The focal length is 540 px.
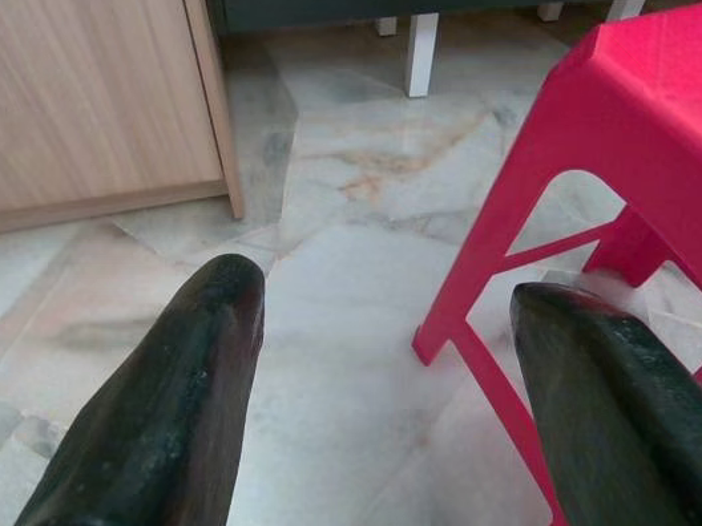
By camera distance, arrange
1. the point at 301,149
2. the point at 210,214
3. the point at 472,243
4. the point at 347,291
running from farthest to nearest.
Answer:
the point at 301,149 > the point at 210,214 > the point at 347,291 > the point at 472,243

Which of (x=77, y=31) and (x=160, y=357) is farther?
(x=77, y=31)

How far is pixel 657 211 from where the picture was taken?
1.062 feet

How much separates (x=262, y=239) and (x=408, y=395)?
32.7cm

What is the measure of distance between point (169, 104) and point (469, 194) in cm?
49.2

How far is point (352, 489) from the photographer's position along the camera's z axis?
60.6 centimetres

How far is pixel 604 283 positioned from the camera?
78.0 cm

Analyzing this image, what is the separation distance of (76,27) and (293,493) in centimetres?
55.7

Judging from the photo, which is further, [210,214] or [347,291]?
[210,214]

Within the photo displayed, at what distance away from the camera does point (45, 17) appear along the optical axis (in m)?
0.553

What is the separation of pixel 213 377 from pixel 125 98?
66.5cm

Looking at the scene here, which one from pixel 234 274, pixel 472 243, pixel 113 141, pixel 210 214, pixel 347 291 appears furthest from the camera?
pixel 210 214

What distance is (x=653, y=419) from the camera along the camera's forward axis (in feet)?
0.201

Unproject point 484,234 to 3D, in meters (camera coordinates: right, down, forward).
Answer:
(0.125, -0.027, 0.509)

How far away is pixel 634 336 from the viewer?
0.072 metres

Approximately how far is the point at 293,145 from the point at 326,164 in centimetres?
7.7

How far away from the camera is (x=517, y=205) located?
1.480ft

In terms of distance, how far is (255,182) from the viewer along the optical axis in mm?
906

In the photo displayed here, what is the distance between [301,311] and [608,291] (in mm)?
438

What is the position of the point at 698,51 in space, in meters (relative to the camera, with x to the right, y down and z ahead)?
(0.229, -0.140, 0.354)

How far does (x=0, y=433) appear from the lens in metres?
0.634

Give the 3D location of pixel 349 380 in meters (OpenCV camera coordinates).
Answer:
(-0.003, 0.149, 0.687)

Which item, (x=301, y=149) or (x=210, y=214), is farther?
(x=301, y=149)
